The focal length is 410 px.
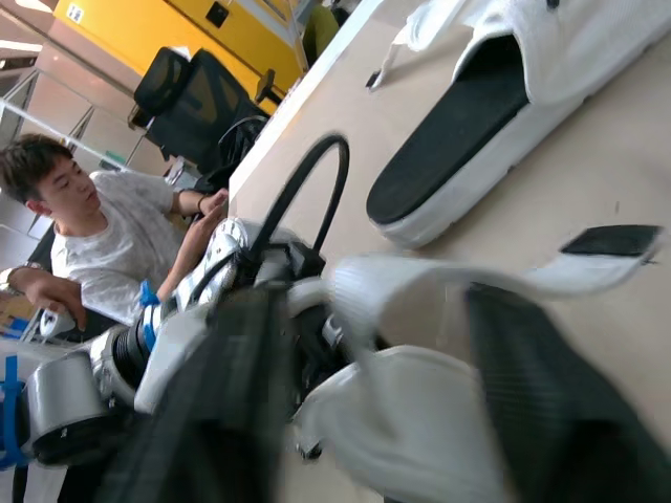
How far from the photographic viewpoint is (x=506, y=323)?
74 millimetres

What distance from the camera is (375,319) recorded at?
8.7cm

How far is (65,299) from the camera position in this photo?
891 millimetres

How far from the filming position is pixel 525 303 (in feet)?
0.26

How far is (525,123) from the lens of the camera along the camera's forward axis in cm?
20.2

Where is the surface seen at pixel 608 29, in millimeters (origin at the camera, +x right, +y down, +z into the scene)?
(120, -99, 178)

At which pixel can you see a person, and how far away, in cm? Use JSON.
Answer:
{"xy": [94, 242], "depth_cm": 107.7}

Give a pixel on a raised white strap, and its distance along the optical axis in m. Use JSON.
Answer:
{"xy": [363, 289], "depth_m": 0.089}

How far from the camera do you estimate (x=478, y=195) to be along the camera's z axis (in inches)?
8.67

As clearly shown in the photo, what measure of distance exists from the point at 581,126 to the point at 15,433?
38.9cm

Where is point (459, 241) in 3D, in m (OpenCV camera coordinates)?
(0.070, -0.007, 0.234)

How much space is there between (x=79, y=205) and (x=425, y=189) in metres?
1.07

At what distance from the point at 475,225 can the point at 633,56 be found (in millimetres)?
105

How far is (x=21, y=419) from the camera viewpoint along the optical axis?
27.2 centimetres

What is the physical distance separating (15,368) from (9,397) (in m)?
0.02

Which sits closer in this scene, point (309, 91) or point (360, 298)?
point (360, 298)

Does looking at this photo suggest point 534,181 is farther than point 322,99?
No

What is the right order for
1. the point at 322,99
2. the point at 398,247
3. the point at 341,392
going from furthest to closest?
the point at 322,99
the point at 398,247
the point at 341,392

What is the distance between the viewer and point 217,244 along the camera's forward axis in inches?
9.38
